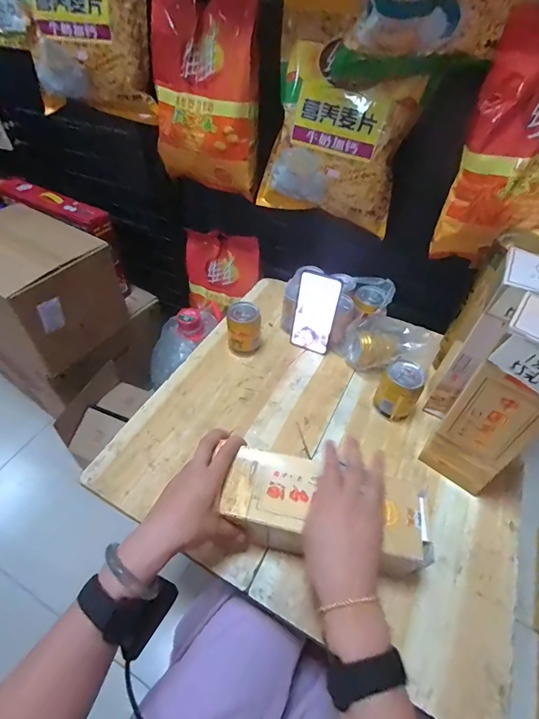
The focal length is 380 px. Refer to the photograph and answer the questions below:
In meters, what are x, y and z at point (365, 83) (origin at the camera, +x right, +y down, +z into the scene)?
(0.153, -0.444, 0.585)

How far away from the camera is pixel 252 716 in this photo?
476 mm

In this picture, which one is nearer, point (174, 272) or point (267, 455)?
point (267, 455)

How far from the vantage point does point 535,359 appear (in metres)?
0.40

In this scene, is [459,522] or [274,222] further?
[274,222]

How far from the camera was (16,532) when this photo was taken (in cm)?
108.5

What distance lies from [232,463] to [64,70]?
2.757 ft

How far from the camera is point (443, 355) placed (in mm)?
683

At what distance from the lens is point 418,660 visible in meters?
0.45

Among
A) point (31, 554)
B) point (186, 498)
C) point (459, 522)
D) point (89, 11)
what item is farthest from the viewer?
point (31, 554)

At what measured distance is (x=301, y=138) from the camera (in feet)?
2.16

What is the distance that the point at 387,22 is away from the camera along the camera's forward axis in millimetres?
484

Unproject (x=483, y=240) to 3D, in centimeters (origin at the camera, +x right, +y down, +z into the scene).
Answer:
(34.7, -19.7, 61.6)

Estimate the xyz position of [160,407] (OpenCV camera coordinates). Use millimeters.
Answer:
(-189, 81, 654)

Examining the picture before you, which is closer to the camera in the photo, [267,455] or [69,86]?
[267,455]

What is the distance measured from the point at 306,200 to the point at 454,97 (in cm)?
30.0

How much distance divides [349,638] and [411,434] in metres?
0.36

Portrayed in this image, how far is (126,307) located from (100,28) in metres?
0.63

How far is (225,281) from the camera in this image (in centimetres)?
101.9

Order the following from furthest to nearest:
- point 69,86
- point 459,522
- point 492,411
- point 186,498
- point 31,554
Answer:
point 31,554
point 69,86
point 459,522
point 492,411
point 186,498

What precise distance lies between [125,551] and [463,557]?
1.406 feet

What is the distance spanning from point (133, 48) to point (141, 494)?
80.4 centimetres

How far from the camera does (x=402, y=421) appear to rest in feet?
2.16
